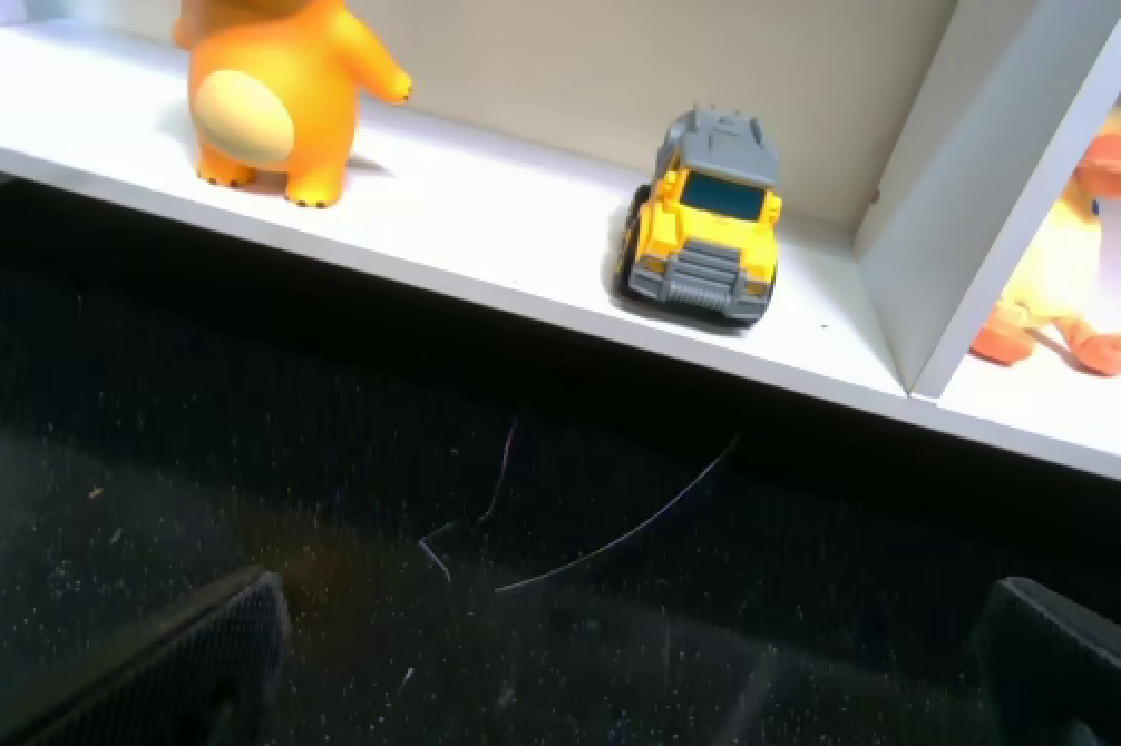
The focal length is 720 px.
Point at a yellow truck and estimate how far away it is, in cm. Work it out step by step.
Position in the image: (700, 237)
Edges: (688, 307), (732, 113)
Size in the image = √((732 - 688)² + (307 - 113)²) = 199 px
True size ≈ 7.9 cm
Distance = focal length · true size / size in the image = 720 · 7.9 / 199 = 28.6 cm
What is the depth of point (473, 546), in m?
0.304
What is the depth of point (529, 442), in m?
0.369
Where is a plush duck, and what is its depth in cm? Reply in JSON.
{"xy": [1046, 292], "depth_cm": 33.6}
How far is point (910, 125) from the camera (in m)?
0.396
